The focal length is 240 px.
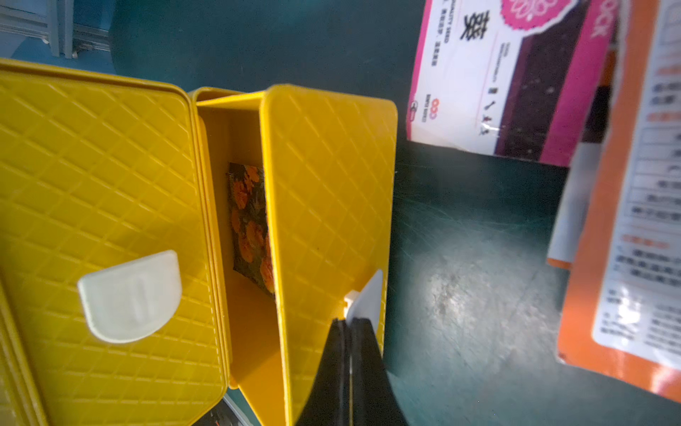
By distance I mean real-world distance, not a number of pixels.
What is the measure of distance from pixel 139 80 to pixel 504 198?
17.5cm

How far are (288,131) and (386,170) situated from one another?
0.179ft

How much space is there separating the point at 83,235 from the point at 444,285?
6.87 inches

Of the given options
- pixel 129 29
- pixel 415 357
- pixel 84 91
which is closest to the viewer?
pixel 84 91

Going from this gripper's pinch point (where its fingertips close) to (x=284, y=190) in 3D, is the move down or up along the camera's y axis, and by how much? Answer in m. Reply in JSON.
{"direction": "up", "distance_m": 0.054}

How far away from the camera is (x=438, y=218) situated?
13.0 cm

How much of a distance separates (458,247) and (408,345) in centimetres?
7.4

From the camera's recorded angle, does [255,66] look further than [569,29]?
Yes

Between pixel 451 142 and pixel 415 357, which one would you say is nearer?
pixel 451 142

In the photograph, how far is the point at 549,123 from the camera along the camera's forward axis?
0.09 meters

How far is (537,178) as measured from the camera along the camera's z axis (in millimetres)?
101

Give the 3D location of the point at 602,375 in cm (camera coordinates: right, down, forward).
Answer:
(10.8, 6.7, 9.8)

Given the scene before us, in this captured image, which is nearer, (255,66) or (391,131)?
(391,131)

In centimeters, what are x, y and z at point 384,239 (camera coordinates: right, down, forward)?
(2.2, 1.8, 12.1)

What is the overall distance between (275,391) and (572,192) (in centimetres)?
19.9

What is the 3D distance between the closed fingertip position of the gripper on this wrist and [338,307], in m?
0.01

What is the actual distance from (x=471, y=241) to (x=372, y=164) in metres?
0.07

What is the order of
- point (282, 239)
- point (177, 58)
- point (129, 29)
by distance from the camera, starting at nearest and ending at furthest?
point (282, 239)
point (177, 58)
point (129, 29)

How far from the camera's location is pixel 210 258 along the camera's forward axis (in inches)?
5.69

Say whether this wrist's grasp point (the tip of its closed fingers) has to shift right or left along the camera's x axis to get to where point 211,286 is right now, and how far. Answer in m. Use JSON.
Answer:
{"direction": "left", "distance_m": 0.085}

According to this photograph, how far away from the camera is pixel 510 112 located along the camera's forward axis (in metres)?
0.10

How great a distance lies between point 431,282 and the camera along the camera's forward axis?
0.456 ft

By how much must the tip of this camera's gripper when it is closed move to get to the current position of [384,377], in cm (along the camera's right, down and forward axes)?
(0.8, -0.2, -2.2)

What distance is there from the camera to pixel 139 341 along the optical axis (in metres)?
0.12

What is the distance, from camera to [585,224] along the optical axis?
83 millimetres

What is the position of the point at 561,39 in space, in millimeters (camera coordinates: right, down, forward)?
(82, -56, 88)

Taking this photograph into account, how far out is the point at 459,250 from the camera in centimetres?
12.6
